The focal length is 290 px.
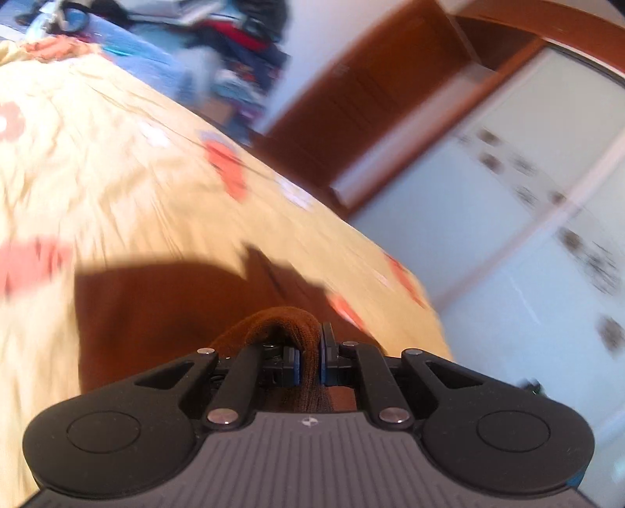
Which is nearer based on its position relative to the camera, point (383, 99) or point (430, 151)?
point (430, 151)

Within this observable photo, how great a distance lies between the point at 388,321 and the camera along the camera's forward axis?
576mm

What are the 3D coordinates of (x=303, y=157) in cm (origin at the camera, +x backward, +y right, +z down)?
(-240.0, -4.6, -93.4)

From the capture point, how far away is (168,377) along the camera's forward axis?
0.079 metres

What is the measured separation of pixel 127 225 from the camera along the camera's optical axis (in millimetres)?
252

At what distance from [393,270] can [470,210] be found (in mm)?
612

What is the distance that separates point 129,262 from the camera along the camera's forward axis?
22.9cm

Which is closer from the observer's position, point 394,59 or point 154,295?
point 154,295

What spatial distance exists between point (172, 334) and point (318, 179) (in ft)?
8.268

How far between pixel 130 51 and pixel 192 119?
0.344m

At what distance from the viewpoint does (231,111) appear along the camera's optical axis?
1.671 meters

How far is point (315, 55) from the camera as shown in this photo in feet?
6.082

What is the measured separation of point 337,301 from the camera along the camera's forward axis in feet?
1.570

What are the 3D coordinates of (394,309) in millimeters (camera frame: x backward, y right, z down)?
(-640, 194, 99)

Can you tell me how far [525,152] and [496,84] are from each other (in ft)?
1.789

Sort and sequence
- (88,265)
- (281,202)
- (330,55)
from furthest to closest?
1. (330,55)
2. (281,202)
3. (88,265)

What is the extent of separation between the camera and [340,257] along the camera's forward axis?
59.5 centimetres
